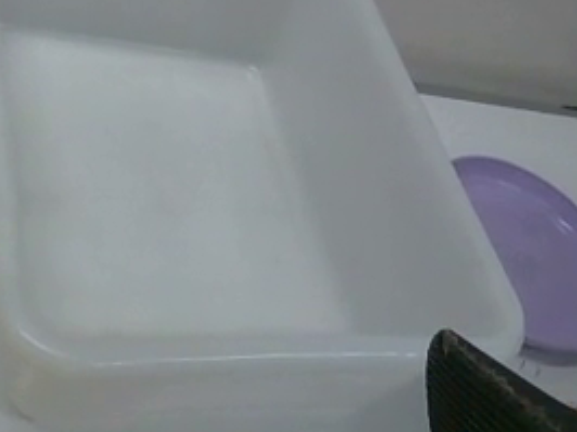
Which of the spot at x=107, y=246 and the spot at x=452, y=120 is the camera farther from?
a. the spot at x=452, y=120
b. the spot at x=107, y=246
a
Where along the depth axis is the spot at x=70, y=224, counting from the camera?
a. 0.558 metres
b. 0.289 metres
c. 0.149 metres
a
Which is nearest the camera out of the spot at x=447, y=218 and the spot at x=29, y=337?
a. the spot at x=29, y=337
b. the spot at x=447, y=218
a
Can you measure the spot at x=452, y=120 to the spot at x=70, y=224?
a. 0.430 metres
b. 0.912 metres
a
